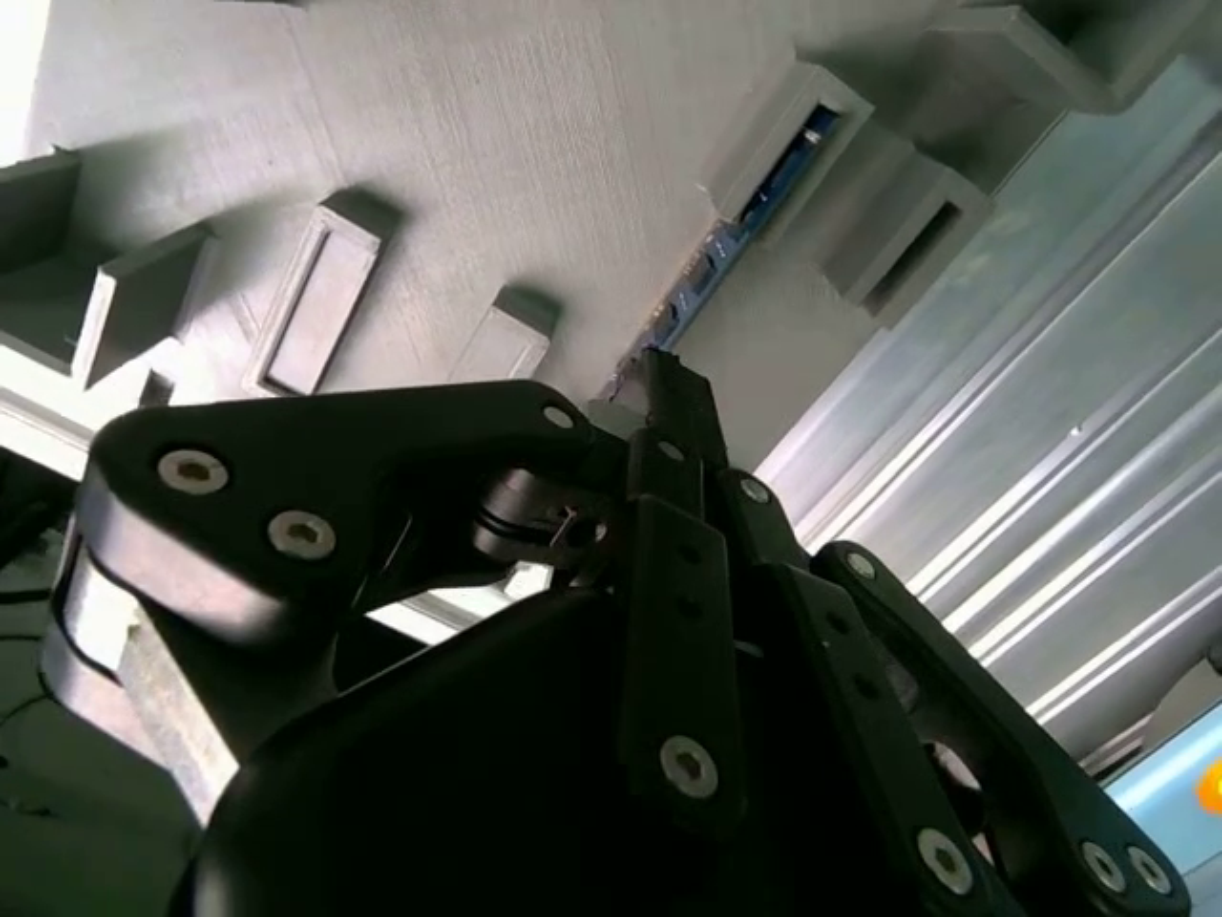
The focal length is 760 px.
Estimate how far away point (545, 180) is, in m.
0.184
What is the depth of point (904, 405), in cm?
21.9
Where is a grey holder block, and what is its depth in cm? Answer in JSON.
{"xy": [350, 228], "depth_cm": 17.9}
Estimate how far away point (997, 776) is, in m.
0.096
